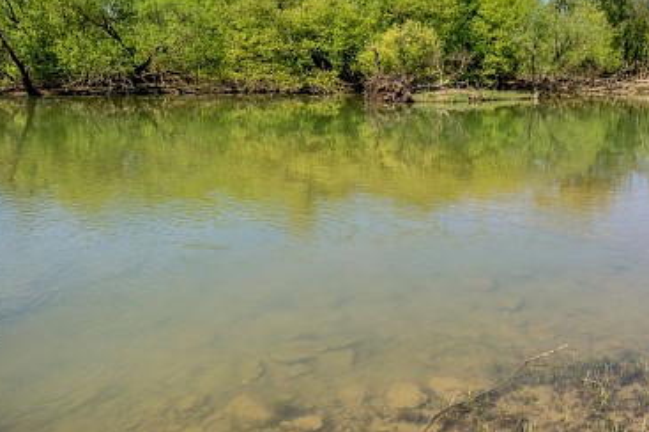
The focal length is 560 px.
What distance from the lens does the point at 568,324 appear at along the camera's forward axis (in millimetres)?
7946

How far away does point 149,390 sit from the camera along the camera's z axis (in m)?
6.96

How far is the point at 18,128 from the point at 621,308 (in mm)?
31343

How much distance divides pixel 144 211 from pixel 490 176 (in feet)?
35.8

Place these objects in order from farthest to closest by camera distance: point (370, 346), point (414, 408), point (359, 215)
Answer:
point (359, 215)
point (370, 346)
point (414, 408)

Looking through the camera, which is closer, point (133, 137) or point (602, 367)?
point (602, 367)

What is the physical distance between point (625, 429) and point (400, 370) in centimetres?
267

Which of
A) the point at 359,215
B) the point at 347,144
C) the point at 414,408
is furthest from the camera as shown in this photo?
the point at 347,144

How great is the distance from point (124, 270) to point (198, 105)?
37.2 metres

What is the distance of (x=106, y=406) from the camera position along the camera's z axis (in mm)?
6707

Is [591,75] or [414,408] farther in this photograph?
[591,75]

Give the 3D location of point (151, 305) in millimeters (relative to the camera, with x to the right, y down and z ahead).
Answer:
(-2662, 1430, 9281)

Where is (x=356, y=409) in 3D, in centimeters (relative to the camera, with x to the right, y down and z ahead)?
(39, 219, 625)

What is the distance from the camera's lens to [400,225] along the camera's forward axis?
520 inches

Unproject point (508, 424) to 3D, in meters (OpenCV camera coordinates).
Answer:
(2.01, 2.25, 5.79)

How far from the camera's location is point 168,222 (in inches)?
539

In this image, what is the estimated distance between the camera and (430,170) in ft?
64.6

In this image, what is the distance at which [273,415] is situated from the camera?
6.29m

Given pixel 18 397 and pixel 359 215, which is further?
pixel 359 215

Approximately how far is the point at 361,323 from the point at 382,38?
4681cm

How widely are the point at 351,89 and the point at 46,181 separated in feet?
152

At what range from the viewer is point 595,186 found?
1689 centimetres

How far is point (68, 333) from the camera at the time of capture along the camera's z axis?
8526 mm
